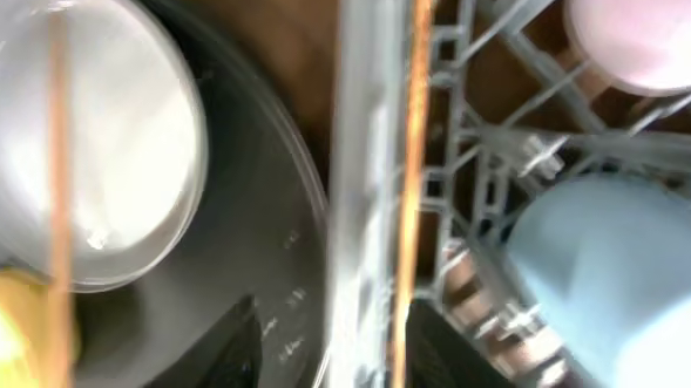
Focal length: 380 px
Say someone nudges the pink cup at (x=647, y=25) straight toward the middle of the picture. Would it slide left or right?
Left.

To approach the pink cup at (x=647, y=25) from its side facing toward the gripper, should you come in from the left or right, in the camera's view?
Left.

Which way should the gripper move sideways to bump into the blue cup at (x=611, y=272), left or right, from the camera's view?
Right.

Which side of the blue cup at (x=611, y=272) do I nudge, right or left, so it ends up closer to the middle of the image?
Right.

